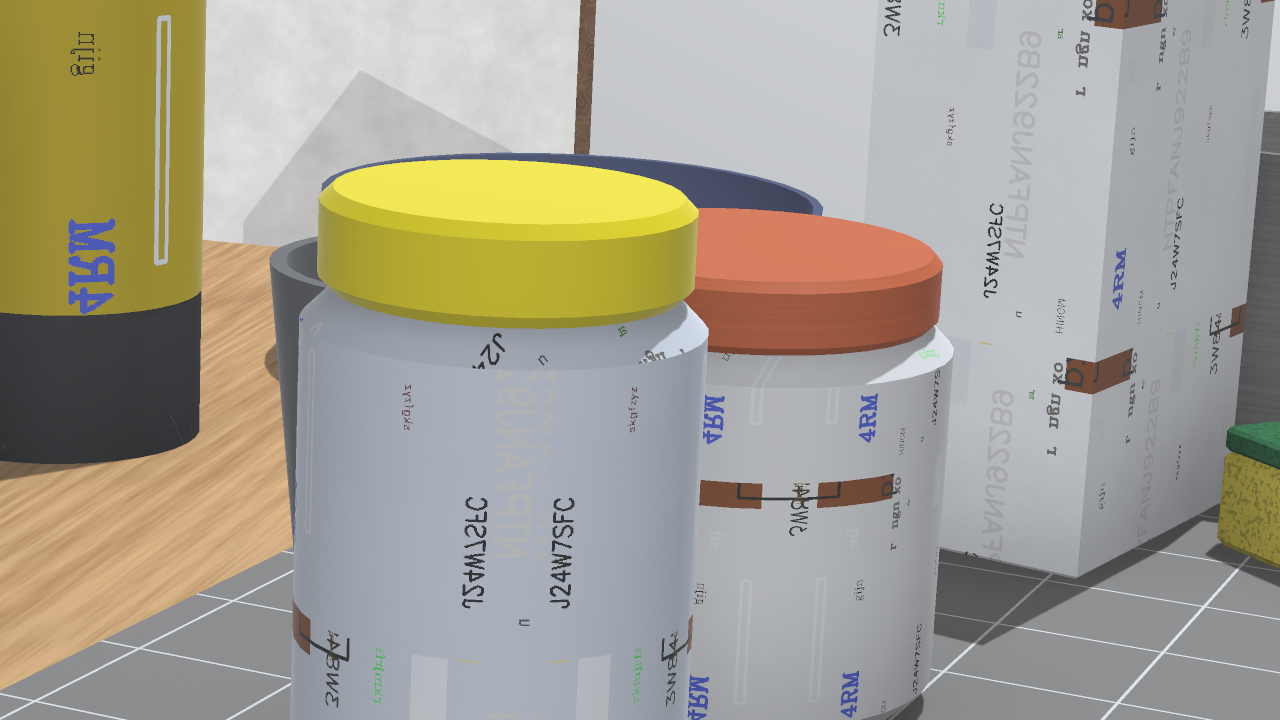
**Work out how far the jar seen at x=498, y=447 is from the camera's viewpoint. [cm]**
43.6 cm.

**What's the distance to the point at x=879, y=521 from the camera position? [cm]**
62.1 cm.

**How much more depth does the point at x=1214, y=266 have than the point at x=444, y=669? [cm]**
34.9 cm.

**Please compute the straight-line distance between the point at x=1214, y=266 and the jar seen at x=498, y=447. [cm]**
39.6 cm.

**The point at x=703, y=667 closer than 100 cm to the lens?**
Yes.

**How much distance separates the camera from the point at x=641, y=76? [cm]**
259.8 cm.

